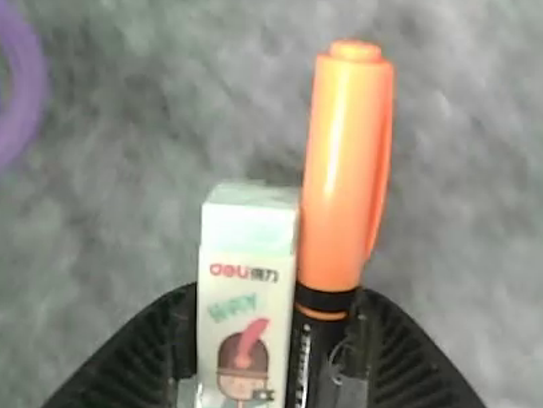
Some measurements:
As the crow flies, the eraser seen at 244,328 to pixel 194,138 is 4 cm.
From pixel 524,296 to the orange marker seen at 345,181 it is 5 cm.
Of the two, pixel 43,294 and the eraser seen at 244,328, the farther is pixel 43,294.
As far as I can tell, pixel 314,401 is 12 cm from the camera.
The orange marker seen at 345,181 sits 11 cm from the camera.
The camera sees pixel 443,64 at a depth of 11 cm.
